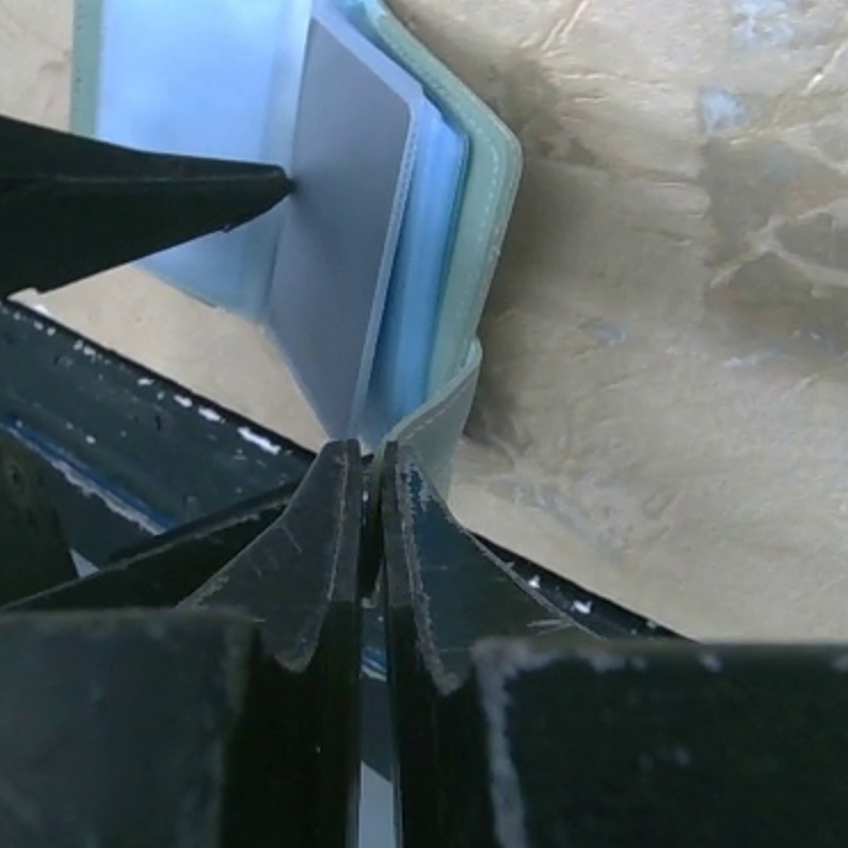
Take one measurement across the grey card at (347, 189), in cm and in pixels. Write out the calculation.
Real size: about 8.8 cm
Endpoints: (314, 407), (370, 41)
Size in the image = sqrt((370 - 314)^2 + (407 - 41)^2) = 370 px
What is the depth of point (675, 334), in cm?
18.7
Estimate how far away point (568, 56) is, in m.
0.18
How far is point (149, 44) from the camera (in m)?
0.24
